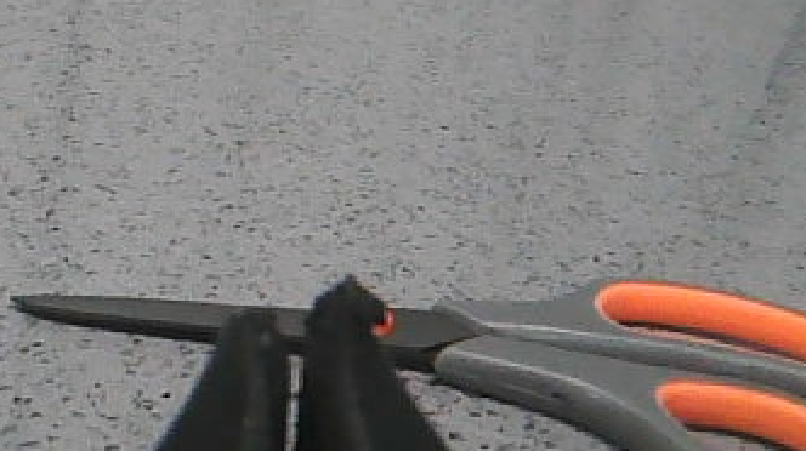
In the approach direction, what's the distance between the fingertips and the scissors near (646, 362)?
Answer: Approx. 0.138 m
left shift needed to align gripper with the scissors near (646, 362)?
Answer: No
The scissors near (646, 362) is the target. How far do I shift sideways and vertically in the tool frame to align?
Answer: 0.083 m right; 0.092 m down
